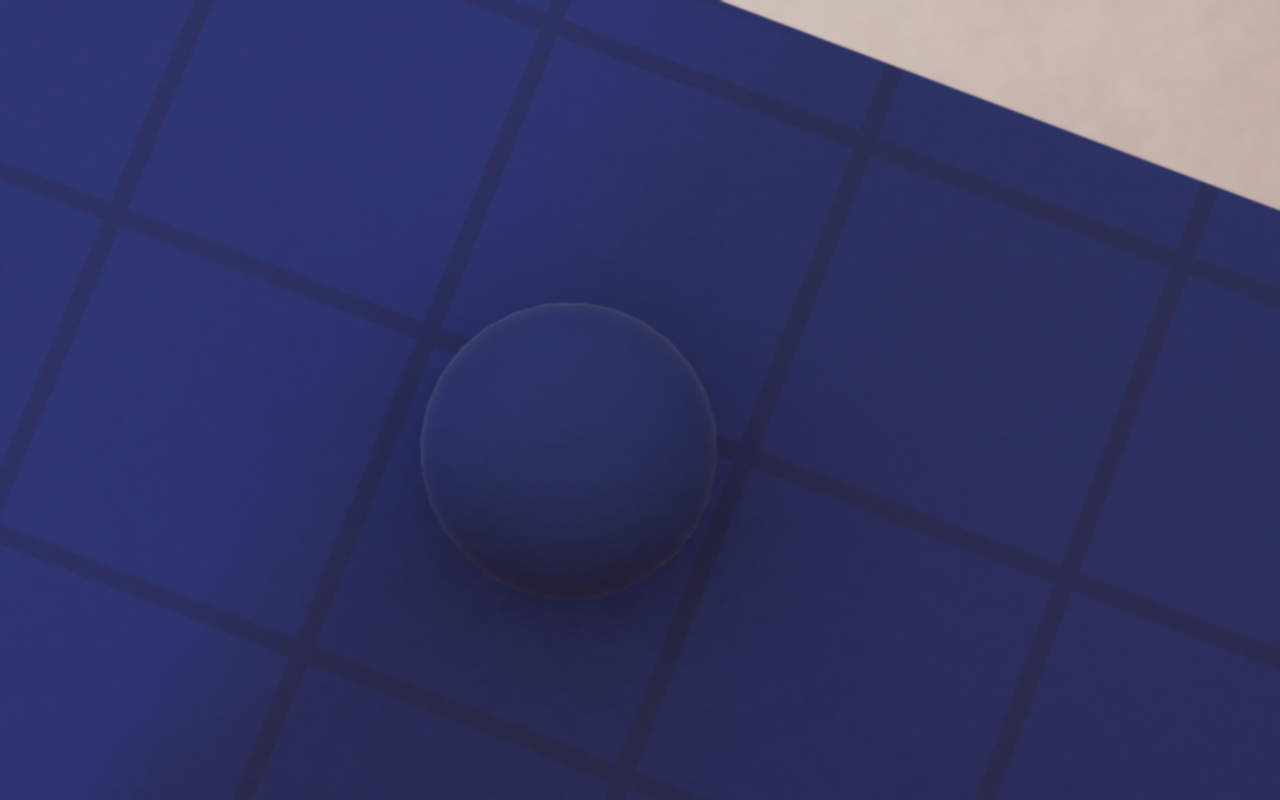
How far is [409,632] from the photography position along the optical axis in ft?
1.315

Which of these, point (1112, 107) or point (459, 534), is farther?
point (1112, 107)

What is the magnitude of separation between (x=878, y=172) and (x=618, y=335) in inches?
2.23

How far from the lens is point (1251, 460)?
0.403 metres

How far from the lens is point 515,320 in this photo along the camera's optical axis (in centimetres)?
37.7

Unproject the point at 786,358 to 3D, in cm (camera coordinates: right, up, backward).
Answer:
(2.1, 0.6, -40.5)

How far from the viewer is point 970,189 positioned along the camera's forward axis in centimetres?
40.8

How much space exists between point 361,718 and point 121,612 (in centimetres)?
3.7

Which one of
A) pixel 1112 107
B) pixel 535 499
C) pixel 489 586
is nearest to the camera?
pixel 535 499

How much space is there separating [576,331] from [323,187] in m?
0.057

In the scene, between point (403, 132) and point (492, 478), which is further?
point (403, 132)

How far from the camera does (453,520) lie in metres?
0.374

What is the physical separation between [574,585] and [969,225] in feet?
0.267

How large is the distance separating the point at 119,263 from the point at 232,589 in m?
0.049

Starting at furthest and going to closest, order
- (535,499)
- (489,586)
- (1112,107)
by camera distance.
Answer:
(1112,107) > (489,586) > (535,499)

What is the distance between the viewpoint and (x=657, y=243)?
0.407 m

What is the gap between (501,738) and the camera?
399mm

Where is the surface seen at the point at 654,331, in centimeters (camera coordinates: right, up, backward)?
(0.2, 0.9, -38.2)

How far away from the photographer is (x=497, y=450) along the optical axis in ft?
1.200

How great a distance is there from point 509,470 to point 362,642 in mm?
49

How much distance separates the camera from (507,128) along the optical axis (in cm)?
41.0

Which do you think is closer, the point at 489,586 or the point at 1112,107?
the point at 489,586

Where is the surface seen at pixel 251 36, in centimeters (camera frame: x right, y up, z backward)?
(-5.6, 5.2, -41.1)
